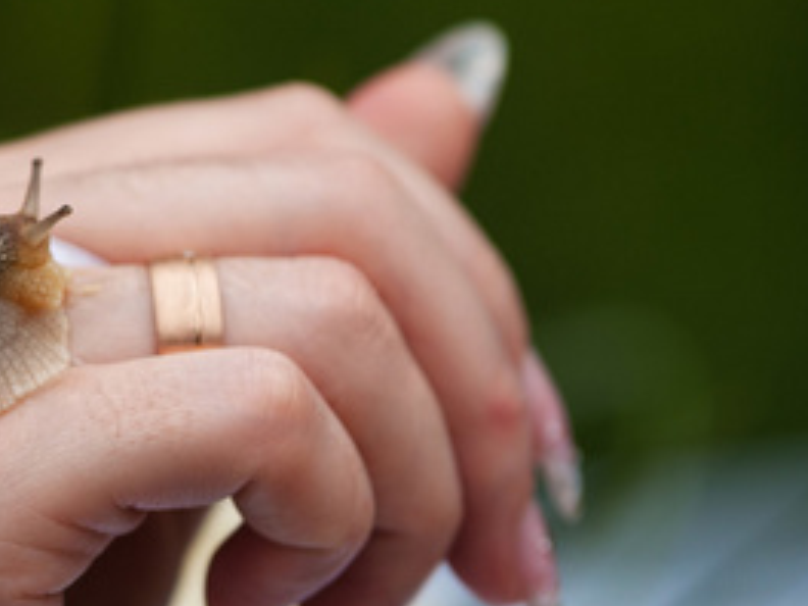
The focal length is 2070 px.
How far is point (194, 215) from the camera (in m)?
0.276
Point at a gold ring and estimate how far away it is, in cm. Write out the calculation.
Location: (185, 304)
Opposite edges: (179, 258), (194, 347)
Apparent size = √((194 − 179)² + (347 − 258)²) = 90 px
Physical size ≈ 1.1 cm
Distance = focal length × physical size ÷ apparent size = 2070 × 1.1 ÷ 90 = 25.3 cm
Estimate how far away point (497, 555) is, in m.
0.297
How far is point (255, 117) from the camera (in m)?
0.314
